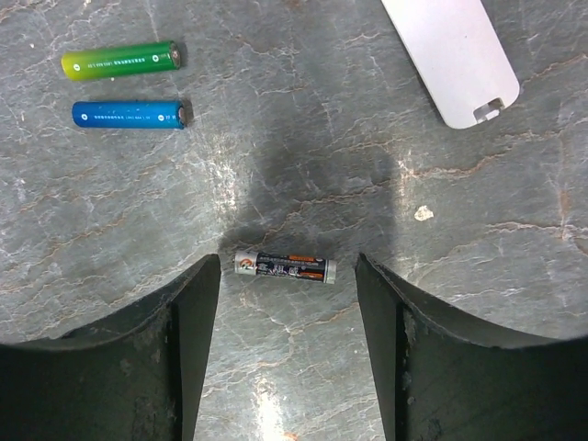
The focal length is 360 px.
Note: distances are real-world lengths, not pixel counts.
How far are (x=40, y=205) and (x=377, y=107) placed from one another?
0.151 meters

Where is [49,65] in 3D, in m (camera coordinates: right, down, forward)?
(-0.098, -0.062, 0.143)

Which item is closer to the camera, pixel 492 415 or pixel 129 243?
pixel 492 415

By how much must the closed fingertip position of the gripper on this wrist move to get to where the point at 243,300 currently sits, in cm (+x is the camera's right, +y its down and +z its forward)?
(-2.0, 1.8, 1.3)

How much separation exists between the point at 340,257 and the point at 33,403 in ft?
0.392

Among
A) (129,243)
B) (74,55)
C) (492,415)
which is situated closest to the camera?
(492,415)

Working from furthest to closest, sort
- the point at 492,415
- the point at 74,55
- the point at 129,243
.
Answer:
the point at 129,243 > the point at 74,55 > the point at 492,415

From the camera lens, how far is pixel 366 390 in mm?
170

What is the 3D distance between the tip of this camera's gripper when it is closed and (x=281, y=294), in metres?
0.018

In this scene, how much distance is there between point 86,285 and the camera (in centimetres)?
16.8

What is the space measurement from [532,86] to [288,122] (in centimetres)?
9.0

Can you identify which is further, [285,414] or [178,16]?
[285,414]

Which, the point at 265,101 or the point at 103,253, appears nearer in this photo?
the point at 265,101

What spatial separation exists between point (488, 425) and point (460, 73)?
11.0cm

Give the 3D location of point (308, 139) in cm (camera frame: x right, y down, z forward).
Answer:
(0.6, -3.2, 14.1)

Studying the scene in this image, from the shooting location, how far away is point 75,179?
6.08 inches

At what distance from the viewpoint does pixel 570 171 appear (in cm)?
13.6

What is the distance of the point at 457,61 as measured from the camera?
0.124m

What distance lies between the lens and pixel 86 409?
5.7cm

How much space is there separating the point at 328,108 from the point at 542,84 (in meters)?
0.078

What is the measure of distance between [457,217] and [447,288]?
1.23 inches

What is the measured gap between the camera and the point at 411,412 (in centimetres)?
8.8

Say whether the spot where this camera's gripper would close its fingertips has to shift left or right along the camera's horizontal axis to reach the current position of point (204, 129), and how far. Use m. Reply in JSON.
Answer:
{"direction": "left", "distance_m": 0.033}

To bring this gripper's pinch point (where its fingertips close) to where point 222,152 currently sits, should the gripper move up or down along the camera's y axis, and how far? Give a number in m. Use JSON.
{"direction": "up", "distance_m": 0.046}

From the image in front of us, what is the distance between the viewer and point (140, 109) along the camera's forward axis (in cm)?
13.4

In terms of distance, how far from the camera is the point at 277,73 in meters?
0.136

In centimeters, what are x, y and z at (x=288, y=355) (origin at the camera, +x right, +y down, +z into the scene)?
(-0.2, 6.3, 16.8)
